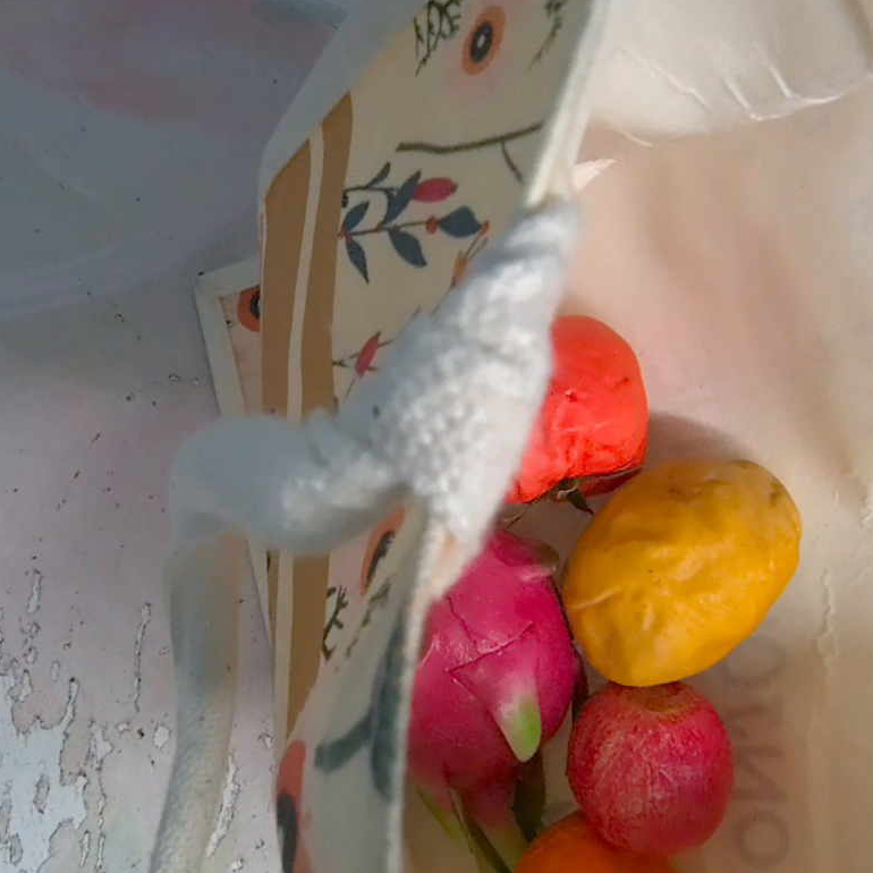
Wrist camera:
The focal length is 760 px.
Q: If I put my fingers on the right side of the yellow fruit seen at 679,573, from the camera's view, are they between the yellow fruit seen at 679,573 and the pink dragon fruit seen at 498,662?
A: no
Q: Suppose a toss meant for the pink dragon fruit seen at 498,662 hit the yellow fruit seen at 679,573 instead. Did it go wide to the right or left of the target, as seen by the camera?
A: right
